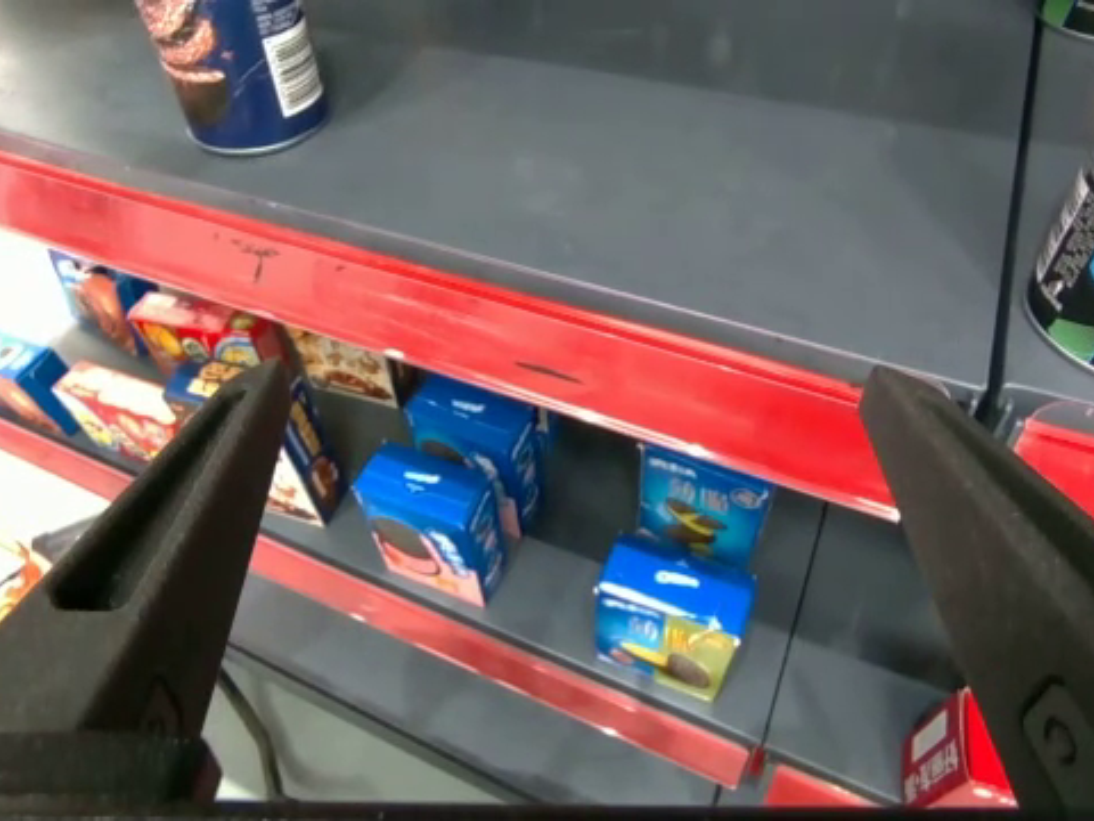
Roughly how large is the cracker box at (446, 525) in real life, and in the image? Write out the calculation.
Real span ≈ 12.3 cm
Edge pixels: (355, 489), (503, 548)
Span in the image = √((503 − 355)² + (548 − 489)²) = 159 px
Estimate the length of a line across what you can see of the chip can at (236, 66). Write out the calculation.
Real span ≈ 5.8 cm
Edge pixels: (174, 83), (311, 47)
Span in the image = √((311 − 174)² + (83 − 47)²) = 142 px
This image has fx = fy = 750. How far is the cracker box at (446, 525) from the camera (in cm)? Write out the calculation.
Distance = focal length × real span / span in the image = 750 × 12.3 / 159 = 58.0 cm
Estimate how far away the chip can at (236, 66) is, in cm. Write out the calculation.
Distance = focal length × real span / span in the image = 750 × 5.8 / 142 = 30.6 cm
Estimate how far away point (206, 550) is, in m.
0.090
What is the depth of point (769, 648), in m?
0.574
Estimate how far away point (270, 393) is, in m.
0.114
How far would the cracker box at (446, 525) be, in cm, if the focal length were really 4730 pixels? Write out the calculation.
Distance = focal length × real span / span in the image = 4730 × 12.3 / 159 = 365.9 cm
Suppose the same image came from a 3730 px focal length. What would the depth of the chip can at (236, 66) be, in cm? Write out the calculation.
Distance = focal length × real span / span in the image = 3730 × 5.8 / 142 = 152.4 cm
